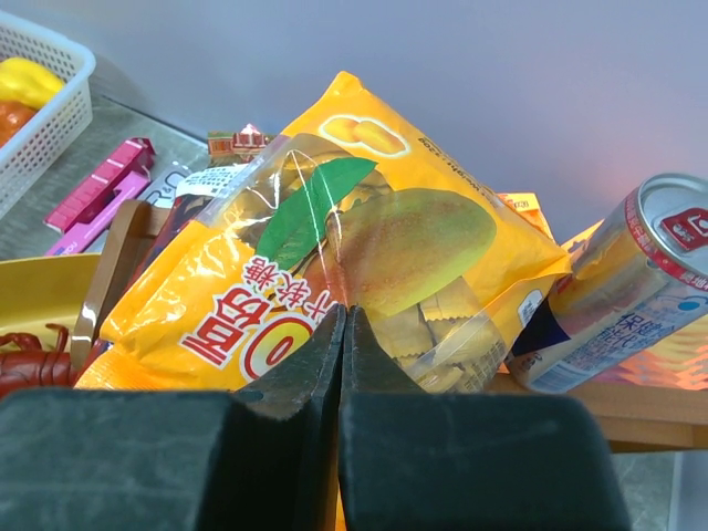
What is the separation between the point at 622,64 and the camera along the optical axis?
0.33 m

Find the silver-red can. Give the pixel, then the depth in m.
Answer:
[620,288], 0.170 m

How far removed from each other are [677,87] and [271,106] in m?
0.42

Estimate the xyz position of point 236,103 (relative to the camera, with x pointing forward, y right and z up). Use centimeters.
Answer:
(56.4, -16.5, 20.8)

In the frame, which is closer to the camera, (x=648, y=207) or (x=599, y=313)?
(x=648, y=207)

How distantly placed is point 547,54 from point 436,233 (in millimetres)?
262

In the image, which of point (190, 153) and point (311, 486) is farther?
point (190, 153)

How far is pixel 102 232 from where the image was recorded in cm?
54.0

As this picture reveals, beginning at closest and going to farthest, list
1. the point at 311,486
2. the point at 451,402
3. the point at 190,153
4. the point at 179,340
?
the point at 451,402 → the point at 311,486 → the point at 179,340 → the point at 190,153

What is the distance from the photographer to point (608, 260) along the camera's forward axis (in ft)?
0.57

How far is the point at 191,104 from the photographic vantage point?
0.60 meters

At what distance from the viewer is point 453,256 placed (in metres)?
0.17

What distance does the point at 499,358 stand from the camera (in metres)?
0.18

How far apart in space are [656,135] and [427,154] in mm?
293

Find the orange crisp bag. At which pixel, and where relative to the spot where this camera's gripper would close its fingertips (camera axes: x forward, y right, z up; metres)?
(365, 249), offset (0.012, 0.006, 0.024)

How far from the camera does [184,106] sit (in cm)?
61.7

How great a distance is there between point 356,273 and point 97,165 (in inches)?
24.01

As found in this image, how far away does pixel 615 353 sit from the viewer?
0.20 meters

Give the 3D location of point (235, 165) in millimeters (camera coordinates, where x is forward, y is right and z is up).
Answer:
(249, -73, 56)
